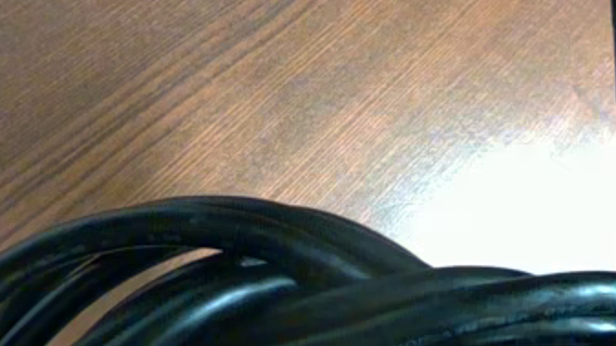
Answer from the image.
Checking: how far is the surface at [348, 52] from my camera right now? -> That's 39.2cm.
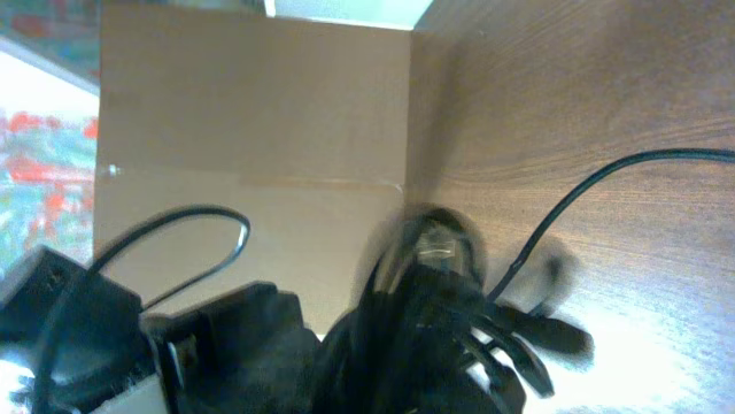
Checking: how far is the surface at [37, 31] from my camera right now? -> That's 239.0cm.
